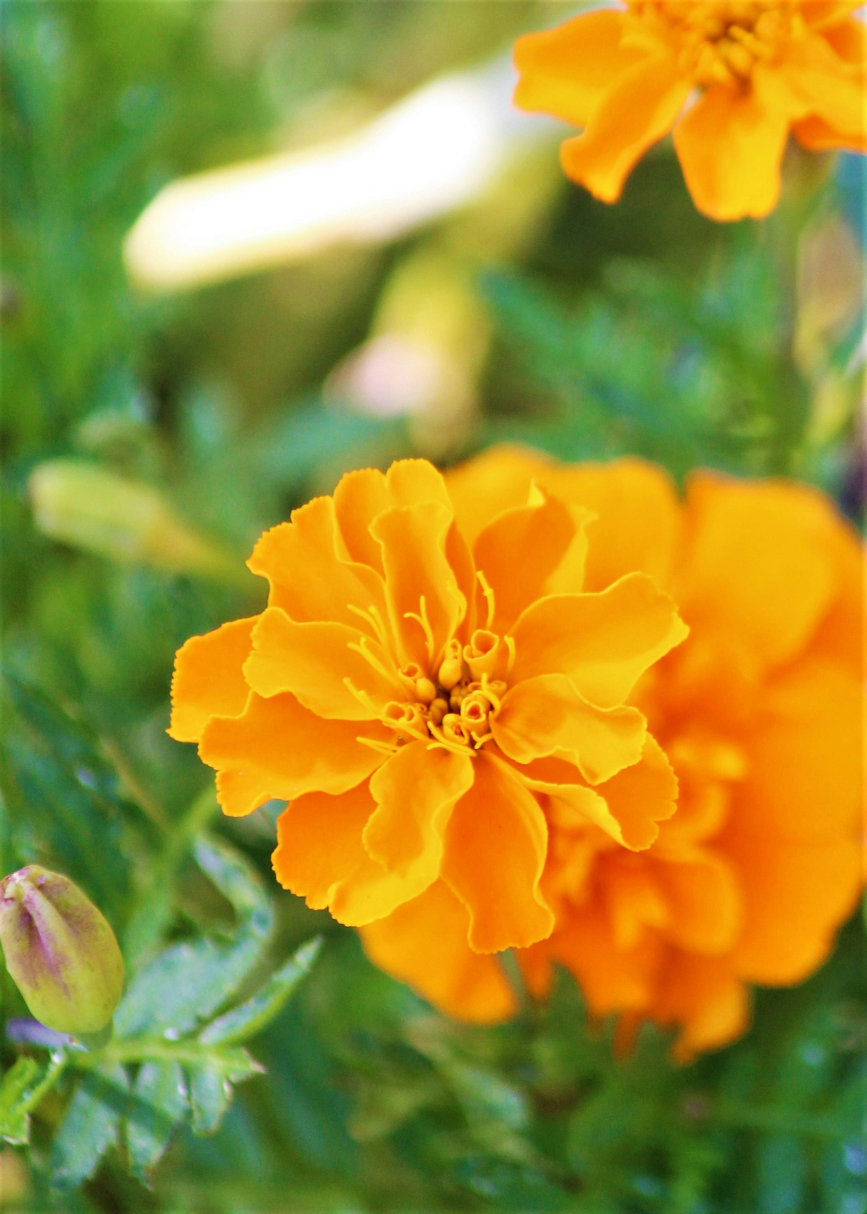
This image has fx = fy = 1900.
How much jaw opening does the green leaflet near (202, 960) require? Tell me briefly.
The green leaflet near (202, 960) has a width of 0.6 cm.
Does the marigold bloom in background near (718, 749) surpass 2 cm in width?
yes
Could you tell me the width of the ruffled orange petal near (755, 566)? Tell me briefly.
The width of the ruffled orange petal near (755, 566) is 1.7 cm.
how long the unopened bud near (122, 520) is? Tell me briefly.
At full length, the unopened bud near (122, 520) measures close to 2.3 cm.
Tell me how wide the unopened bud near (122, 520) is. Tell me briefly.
The unopened bud near (122, 520) is approximately 0.8 cm in width.
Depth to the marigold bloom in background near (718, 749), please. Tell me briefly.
The distance from the camera to the marigold bloom in background near (718, 749) is 16.3 cm.
